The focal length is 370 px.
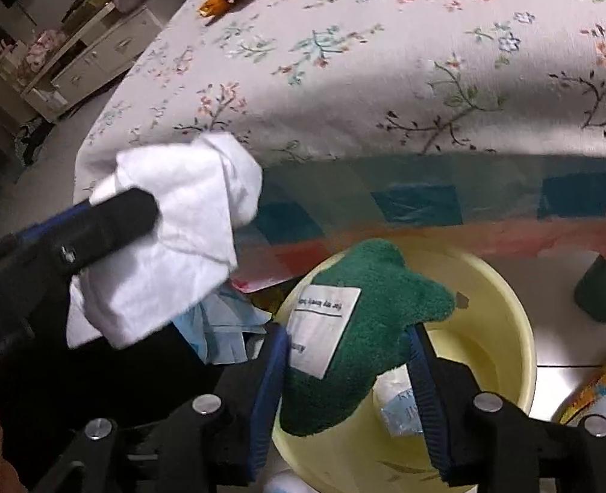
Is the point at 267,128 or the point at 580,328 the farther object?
the point at 580,328

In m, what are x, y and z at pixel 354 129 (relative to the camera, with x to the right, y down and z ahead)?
(0.023, -0.055, 0.166)

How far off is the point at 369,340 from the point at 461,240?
19.9cm

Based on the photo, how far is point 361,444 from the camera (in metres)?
0.352

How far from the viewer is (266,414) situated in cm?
8.3

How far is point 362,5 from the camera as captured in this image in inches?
6.77

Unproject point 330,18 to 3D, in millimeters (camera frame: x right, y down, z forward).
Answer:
(12, -126, 178)

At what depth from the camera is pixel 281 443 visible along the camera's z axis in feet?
0.850

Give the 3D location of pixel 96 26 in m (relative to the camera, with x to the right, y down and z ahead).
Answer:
(-1.097, -1.107, 1.438)

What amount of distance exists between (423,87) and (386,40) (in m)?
0.029

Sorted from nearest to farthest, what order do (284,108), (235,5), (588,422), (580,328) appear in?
1. (588,422)
2. (284,108)
3. (235,5)
4. (580,328)

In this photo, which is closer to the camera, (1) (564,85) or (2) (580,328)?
(1) (564,85)

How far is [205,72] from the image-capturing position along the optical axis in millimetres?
210

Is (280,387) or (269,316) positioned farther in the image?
(269,316)

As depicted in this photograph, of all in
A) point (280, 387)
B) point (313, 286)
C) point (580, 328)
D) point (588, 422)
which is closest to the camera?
point (588, 422)

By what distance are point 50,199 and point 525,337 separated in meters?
2.040

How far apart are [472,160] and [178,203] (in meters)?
0.147

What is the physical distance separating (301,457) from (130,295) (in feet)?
0.680

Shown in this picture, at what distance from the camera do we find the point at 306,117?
17.0 cm

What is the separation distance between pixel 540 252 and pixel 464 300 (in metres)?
0.087

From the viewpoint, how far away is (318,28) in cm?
17.7

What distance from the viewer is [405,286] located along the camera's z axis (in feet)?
0.377

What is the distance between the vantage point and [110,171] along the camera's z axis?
10.54 inches
